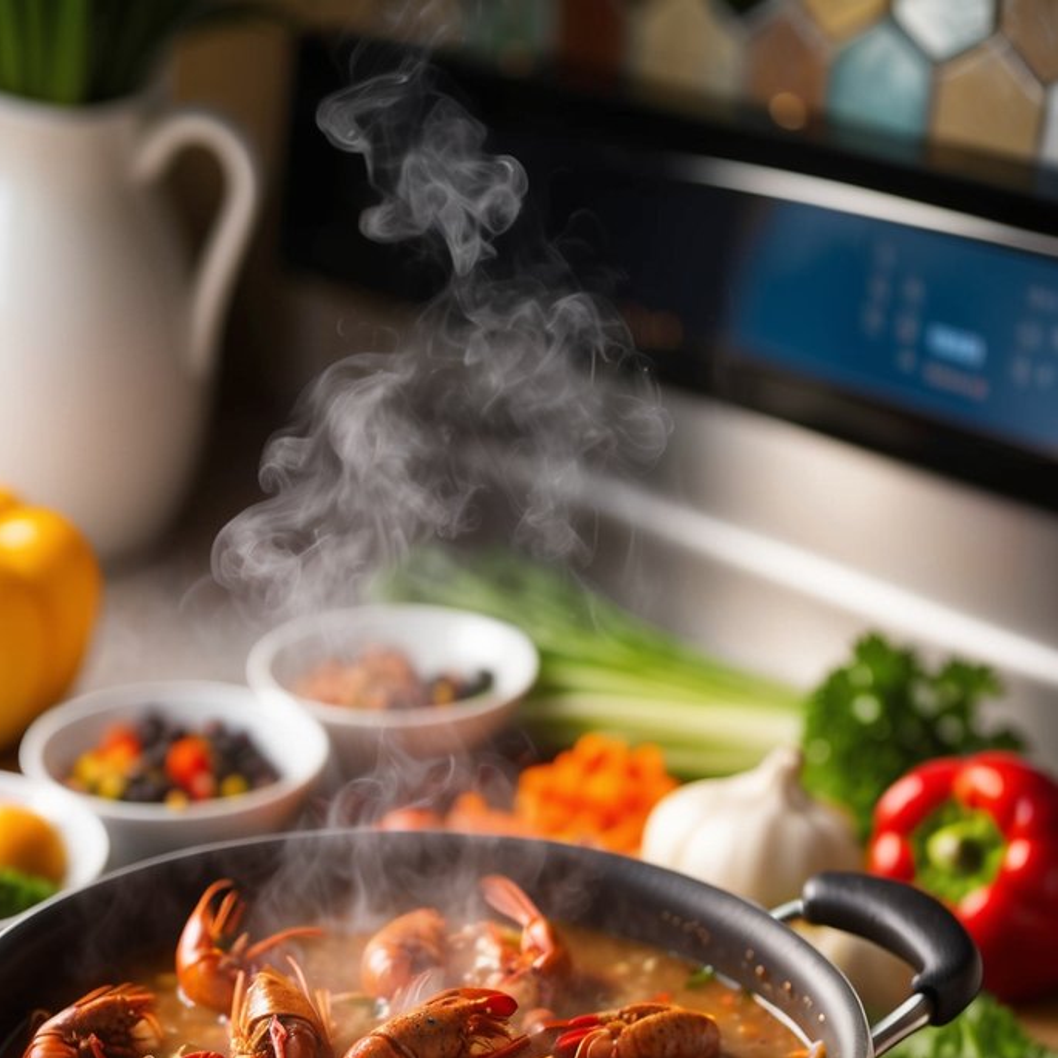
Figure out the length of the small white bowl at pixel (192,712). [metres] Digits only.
0.11
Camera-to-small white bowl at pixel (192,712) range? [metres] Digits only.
1.30
